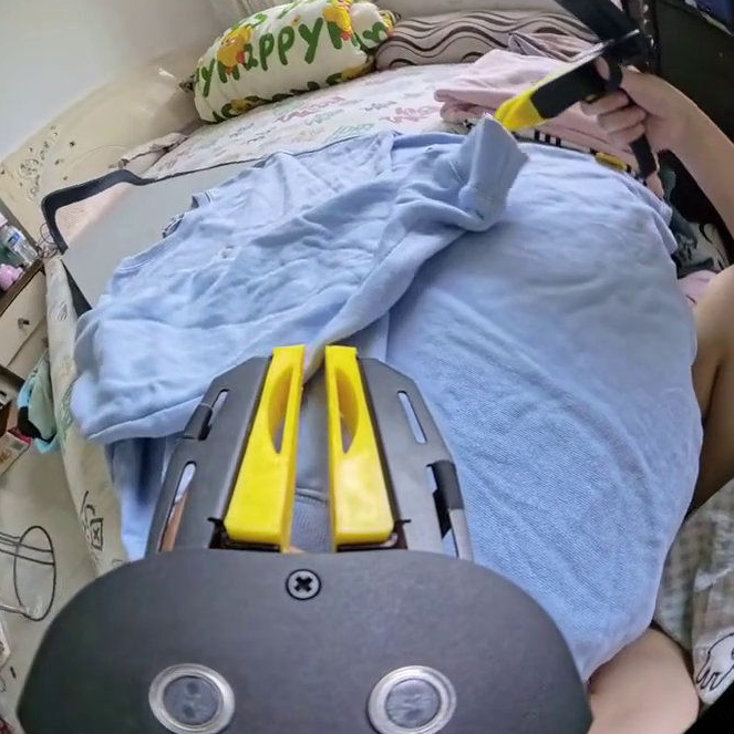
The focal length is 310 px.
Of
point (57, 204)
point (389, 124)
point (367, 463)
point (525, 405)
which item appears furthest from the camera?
point (57, 204)

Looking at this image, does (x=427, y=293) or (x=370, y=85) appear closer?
(x=427, y=293)

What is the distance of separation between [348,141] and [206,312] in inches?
14.13

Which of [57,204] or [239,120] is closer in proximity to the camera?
[57,204]

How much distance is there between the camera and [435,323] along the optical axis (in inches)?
8.00

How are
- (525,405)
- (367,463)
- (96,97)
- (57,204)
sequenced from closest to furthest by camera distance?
(367,463)
(525,405)
(57,204)
(96,97)

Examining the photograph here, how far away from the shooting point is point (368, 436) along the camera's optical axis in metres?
0.086

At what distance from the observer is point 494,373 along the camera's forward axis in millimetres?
177

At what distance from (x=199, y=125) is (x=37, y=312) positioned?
1.431 metres

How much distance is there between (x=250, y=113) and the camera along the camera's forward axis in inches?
43.25

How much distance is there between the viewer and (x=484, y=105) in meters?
0.378

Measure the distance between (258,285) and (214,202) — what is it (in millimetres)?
312

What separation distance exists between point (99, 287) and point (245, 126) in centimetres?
92.0

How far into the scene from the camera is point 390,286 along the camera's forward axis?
0.635 ft

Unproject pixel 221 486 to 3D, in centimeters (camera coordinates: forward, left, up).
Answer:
(6.6, 3.4, -2.9)

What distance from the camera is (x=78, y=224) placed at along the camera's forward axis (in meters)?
0.832

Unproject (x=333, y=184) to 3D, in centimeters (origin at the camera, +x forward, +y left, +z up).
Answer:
(34.6, 3.5, 22.8)

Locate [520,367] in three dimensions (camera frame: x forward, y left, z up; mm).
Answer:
(175, -91, -1)

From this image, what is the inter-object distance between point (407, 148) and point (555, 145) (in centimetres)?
23.2

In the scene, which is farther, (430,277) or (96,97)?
(96,97)

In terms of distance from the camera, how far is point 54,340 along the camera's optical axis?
1.388 feet

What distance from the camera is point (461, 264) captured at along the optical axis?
0.227 meters

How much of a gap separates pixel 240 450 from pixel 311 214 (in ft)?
0.865
